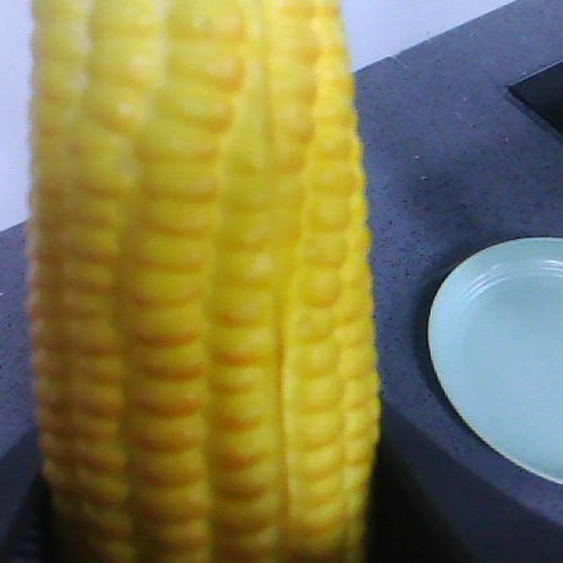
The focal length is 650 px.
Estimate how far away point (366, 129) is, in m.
0.62
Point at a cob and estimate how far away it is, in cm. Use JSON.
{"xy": [202, 303], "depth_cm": 7.6}
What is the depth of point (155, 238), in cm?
7.4
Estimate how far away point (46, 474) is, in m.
0.09
